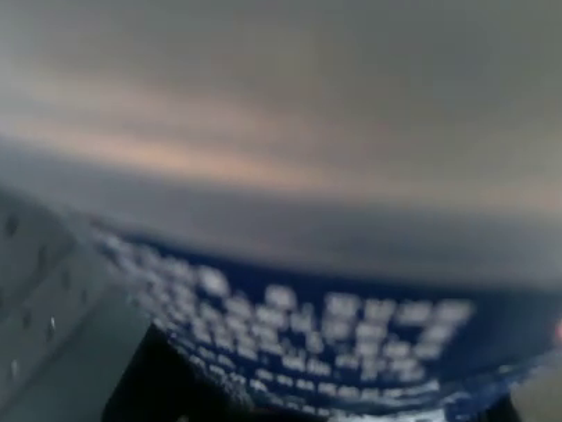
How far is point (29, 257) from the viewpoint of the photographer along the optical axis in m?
0.208

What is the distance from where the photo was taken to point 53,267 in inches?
8.75

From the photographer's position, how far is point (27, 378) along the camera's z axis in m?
0.232

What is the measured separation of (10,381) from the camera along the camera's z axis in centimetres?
22.6

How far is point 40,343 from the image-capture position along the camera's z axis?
23.4 cm

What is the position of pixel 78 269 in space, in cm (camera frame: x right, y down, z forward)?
(-10.4, 3.1, 23.7)

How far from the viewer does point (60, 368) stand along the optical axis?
23.6 centimetres

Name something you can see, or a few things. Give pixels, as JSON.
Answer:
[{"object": "can", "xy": [314, 340]}]

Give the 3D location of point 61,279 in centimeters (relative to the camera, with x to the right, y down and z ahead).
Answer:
(-11.0, 3.5, 23.1)

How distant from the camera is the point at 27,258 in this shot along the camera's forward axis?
20.7 cm

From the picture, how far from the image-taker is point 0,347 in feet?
0.708
